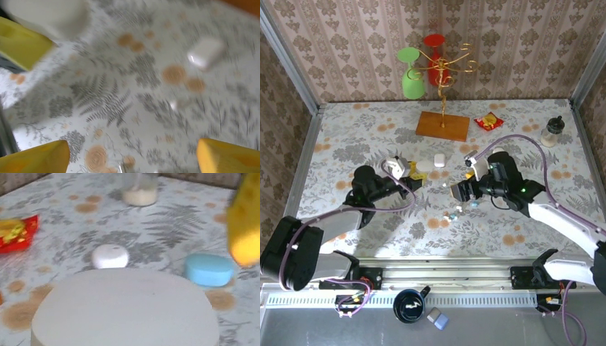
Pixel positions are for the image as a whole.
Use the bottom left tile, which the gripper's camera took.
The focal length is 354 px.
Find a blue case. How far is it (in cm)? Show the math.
Pixel: (208, 269)
Edge pixels: (185, 270), (234, 270)
Size in pixels = 234 - 185 = 49 px
Real size ~ 5.7 cm
Distance = focal length * real size / size in pixels = 354 * 5.7 / 49 = 41.2 cm
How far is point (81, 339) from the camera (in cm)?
6.2
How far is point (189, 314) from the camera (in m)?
0.073
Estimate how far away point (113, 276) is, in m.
0.090
